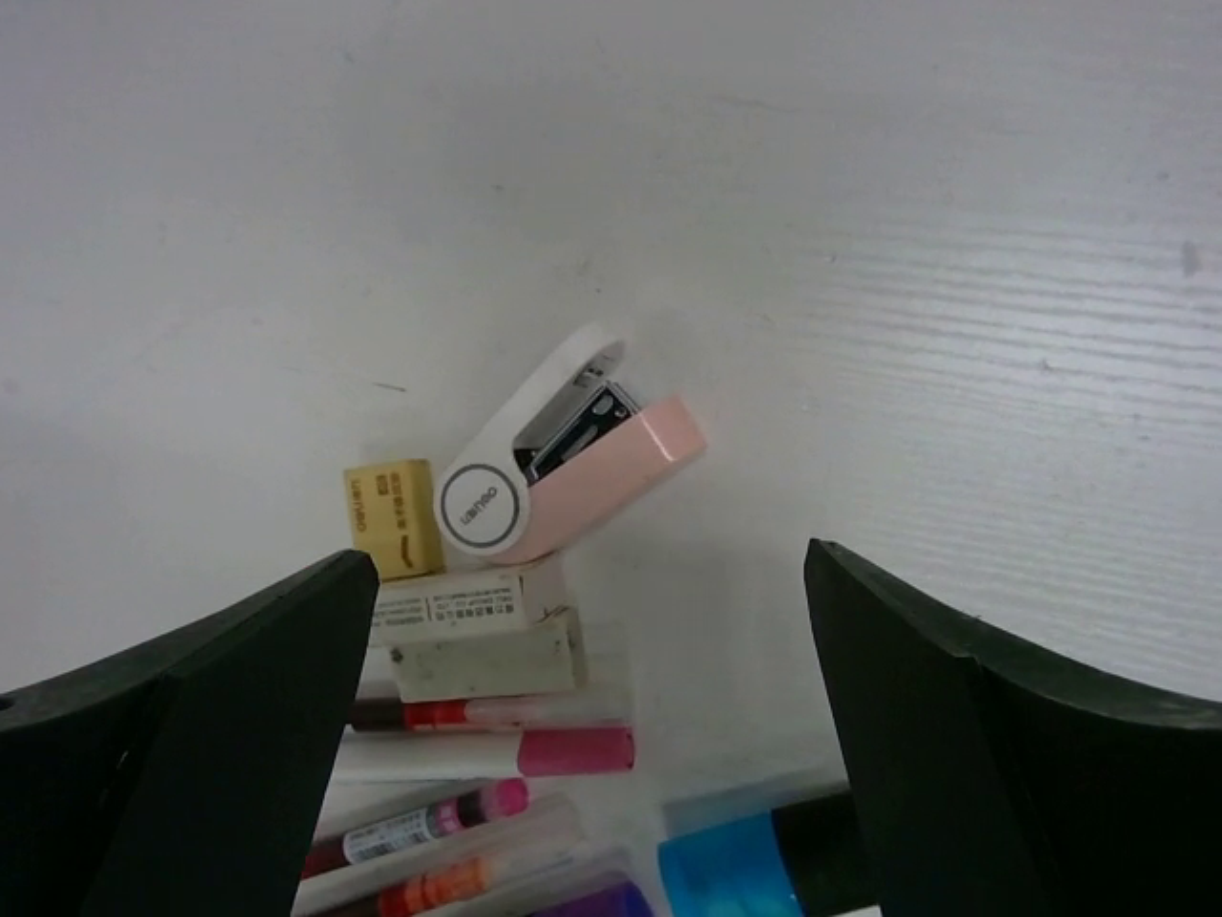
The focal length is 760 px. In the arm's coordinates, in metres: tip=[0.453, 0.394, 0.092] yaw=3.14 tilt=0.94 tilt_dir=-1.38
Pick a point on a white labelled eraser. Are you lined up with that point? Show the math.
White labelled eraser: at (541, 660)
Spot straight below the gripper: (650, 544)
Offset right in the picture: about -0.029 m
Offset up in the picture: about -0.031 m
Picture right, in the arm's axes = (cos(yaw), sin(yaw)) = (cos(3.14), sin(3.14)) = (-1.000, 0.002)
Picture up, in the arm's axes = (-sin(yaw), cos(yaw)) = (-0.002, -1.000)
Move = offset right * picture right + offset up * picture up = -0.029 * (-1.000, 0.002) + (-0.031) * (-0.002, -1.000) = (0.029, 0.031) m
New position = tip + move = (0.453, 0.394) + (0.029, 0.031) = (0.482, 0.425) m
Length of the move = sqrt(0.029^2 + 0.031^2) = 0.042 m
Lined up (within 0.02 m)? 0.042 >= 0.02, so no
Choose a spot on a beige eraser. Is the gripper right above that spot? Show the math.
Beige eraser: at (392, 520)
Spot straight below the gripper: (650, 544)
Offset right in the picture: about -0.070 m
Offset up in the picture: about 0.007 m
Picture right, in the arm's axes = (cos(yaw), sin(yaw)) = (cos(3.14), sin(3.14)) = (-1.000, 0.002)
Picture up, in the arm's axes = (-sin(yaw), cos(yaw)) = (-0.002, -1.000)
Move = offset right * picture right + offset up * picture up = -0.070 * (-1.000, 0.002) + 0.007 * (-0.002, -1.000) = (0.070, -0.007) m
New position = tip + move = (0.453, 0.394) + (0.070, -0.007) = (0.523, 0.387) m
Length of the move = sqrt(0.070^2 + (-0.007)^2) = 0.070 m
Lined up (within 0.02 m)? 0.070 >= 0.02, so no
